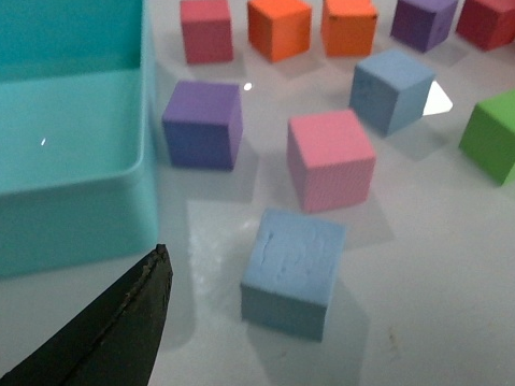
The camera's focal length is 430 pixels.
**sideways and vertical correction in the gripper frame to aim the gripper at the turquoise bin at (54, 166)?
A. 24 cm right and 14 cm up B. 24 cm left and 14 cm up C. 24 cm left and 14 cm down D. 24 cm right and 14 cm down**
C

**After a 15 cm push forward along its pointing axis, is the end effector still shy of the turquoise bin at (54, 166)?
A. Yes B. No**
A

